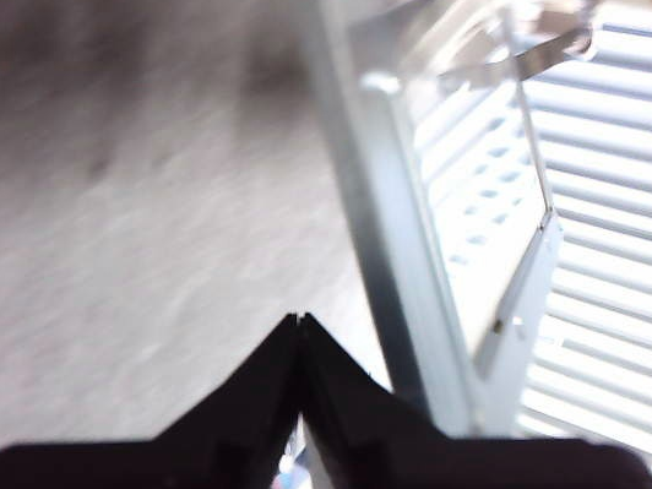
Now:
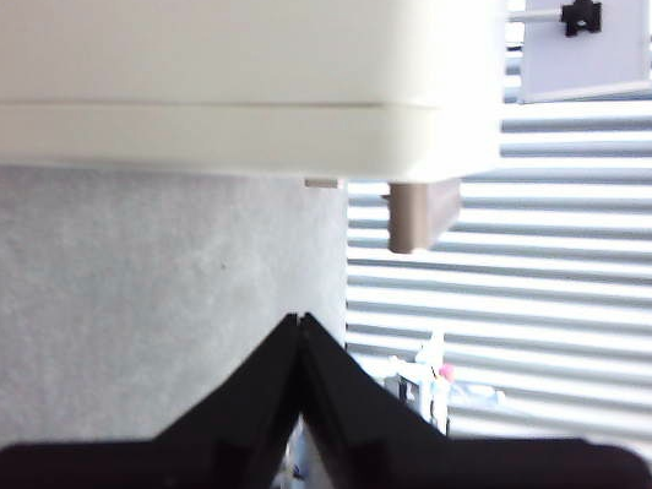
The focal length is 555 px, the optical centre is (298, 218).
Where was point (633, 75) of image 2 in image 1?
out of view
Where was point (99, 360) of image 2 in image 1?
[295, 168]
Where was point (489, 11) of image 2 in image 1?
out of view
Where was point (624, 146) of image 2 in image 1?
out of view
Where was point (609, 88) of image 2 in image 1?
out of view
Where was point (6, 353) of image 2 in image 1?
[229, 119]
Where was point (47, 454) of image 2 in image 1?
on the gripper
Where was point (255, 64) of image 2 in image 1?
out of view
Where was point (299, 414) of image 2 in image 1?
on the gripper
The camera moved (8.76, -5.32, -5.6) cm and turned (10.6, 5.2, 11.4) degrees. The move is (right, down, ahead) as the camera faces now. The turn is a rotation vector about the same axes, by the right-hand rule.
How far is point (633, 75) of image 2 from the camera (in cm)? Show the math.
In image 1: out of view, so can't triangulate
Depth ≈ 94.9 cm
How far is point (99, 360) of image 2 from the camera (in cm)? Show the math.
In image 1: (295, 168)
Lens distortion: small
Corrected for the turn = (295, 168) rotated by (-10.6, -5.2, -11.4) degrees = (245, 277)
Parallax in x = 245 - 99 = 146 px
Pixels from centre = 245 - 298 = -53 px
Depth = (focal length * move right - pixels from centre * move ahead) / parallax = (555 * 8.76 - (-53) * (-5.6)) / 146 = (4861.8 - 296.8) / 146 = 4565 / 146 = 31.3 cm
